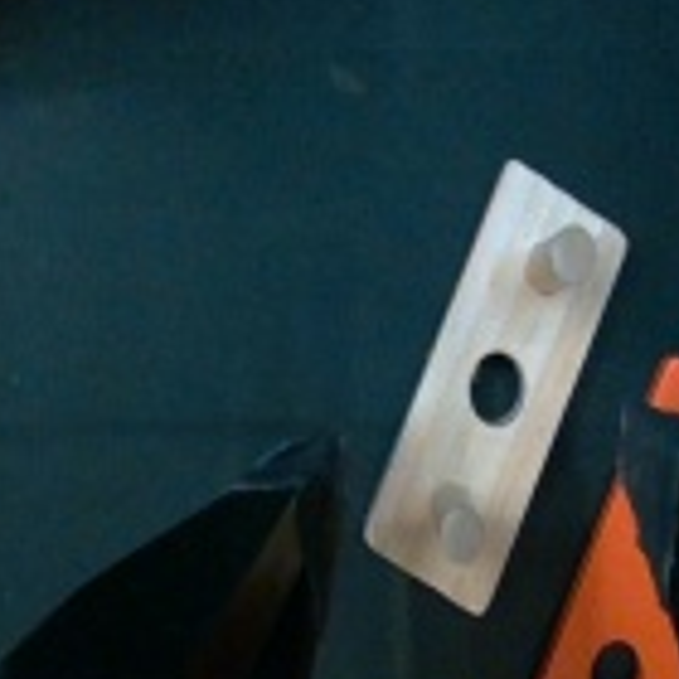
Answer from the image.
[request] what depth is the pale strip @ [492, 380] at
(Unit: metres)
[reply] 0.183 m.
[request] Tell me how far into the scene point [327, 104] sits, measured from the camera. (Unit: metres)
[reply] 0.187 m.
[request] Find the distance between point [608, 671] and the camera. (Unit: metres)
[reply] 0.179 m.
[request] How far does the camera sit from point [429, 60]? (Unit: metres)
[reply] 0.184 m.
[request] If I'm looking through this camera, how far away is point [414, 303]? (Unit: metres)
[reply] 0.184 m.
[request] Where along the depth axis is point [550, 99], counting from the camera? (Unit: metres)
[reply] 0.181 m.
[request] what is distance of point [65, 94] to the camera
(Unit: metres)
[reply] 0.194 m.
